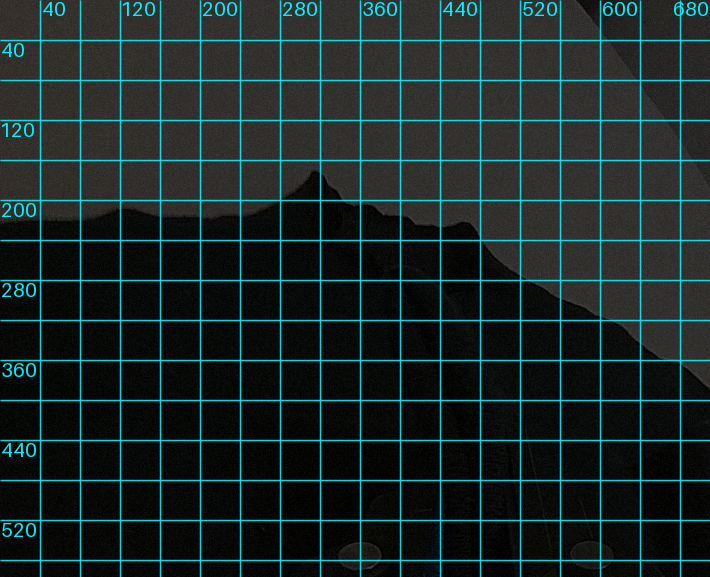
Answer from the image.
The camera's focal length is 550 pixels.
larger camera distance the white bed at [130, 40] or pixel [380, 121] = pixel [380, 121]
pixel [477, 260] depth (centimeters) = 29.5
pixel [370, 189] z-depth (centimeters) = 30.2
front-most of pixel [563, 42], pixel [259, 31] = pixel [259, 31]
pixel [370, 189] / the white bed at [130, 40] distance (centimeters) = 16.9
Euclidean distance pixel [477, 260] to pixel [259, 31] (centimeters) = 21.5
